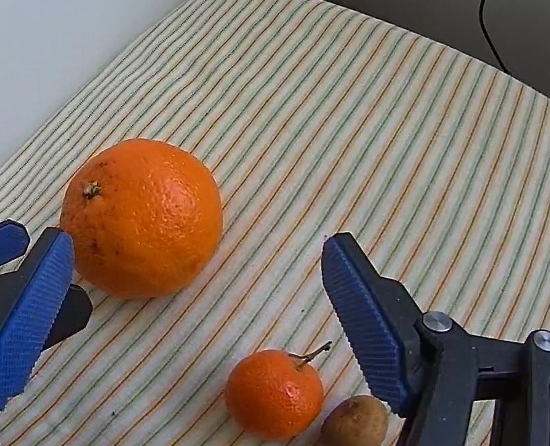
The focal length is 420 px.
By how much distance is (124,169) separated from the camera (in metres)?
0.154

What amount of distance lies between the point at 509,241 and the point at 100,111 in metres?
0.244

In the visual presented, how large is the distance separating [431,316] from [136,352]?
13.5cm

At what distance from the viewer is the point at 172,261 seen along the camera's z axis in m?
0.157

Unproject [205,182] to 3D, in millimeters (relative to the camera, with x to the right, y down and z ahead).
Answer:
(-29, -17, 169)

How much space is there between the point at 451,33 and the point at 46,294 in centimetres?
45.4

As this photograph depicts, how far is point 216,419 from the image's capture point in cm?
16.1

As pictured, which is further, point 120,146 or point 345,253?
point 120,146

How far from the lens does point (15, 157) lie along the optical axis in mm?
234

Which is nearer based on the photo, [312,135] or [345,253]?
[345,253]

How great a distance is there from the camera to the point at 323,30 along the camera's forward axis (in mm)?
244

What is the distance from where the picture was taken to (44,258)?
0.296ft

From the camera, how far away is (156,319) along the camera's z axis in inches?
7.13

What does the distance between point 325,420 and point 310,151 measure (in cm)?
12.8

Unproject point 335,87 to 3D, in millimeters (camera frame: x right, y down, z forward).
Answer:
(36, -75, 225)

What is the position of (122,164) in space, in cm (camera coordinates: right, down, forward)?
(-6.0, -2.2, 15.6)

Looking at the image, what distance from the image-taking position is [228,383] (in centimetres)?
14.8

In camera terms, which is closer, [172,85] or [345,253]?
[345,253]

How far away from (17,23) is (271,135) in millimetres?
168

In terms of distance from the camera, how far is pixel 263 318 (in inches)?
7.01

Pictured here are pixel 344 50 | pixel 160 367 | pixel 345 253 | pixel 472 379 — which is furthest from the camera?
pixel 344 50

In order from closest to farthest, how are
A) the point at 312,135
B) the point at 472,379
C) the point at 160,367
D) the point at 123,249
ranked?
the point at 472,379, the point at 123,249, the point at 160,367, the point at 312,135

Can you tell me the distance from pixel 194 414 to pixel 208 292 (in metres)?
0.056
